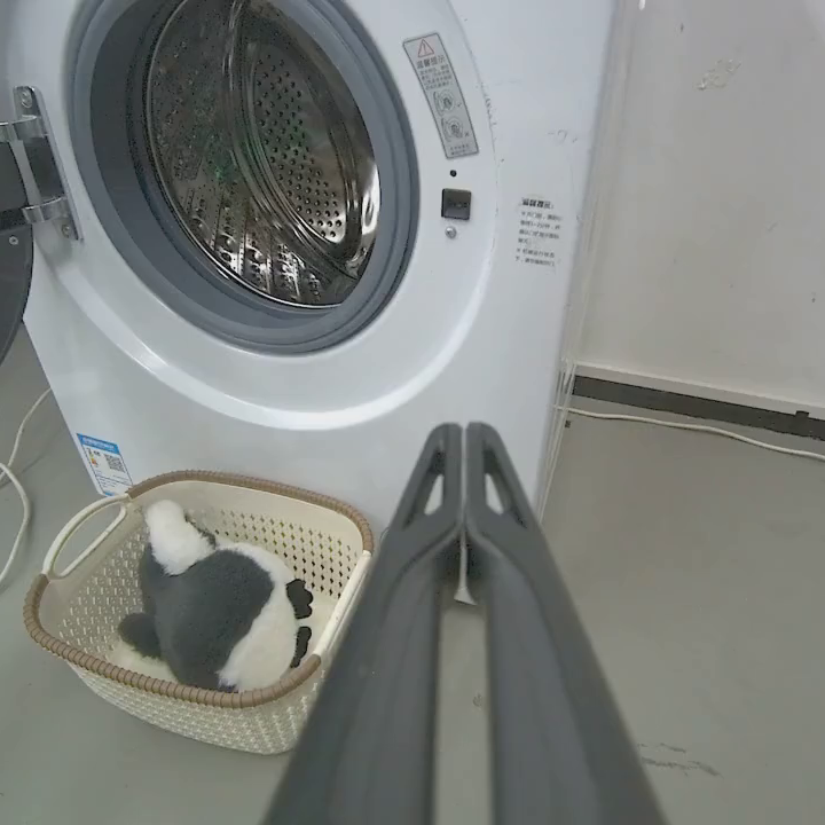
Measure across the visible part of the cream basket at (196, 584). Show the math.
True size: about 25.2 cm
Edges: (141, 719), (241, 477)
Size in pixels = sqrt((241 - 141)^2 + (719 - 477)^2) = 262 px
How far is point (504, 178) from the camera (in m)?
0.39
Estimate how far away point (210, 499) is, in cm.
65.5
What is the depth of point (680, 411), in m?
1.02
